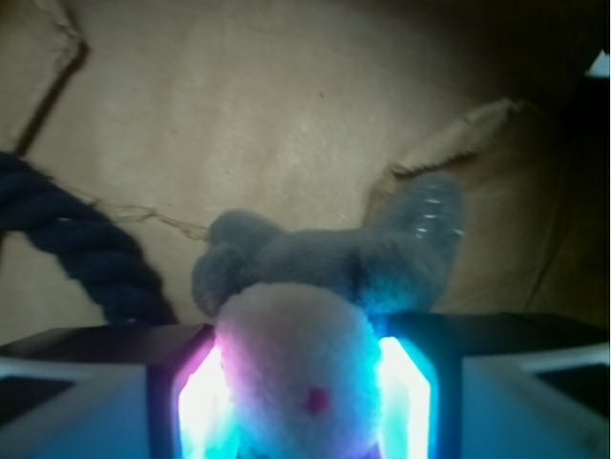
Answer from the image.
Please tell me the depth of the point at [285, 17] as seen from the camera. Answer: 87 mm
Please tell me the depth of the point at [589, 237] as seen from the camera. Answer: 80 mm
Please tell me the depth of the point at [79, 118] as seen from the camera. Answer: 87 mm
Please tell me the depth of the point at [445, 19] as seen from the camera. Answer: 84 mm
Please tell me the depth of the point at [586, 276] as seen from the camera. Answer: 81 mm
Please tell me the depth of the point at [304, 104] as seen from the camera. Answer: 89 mm
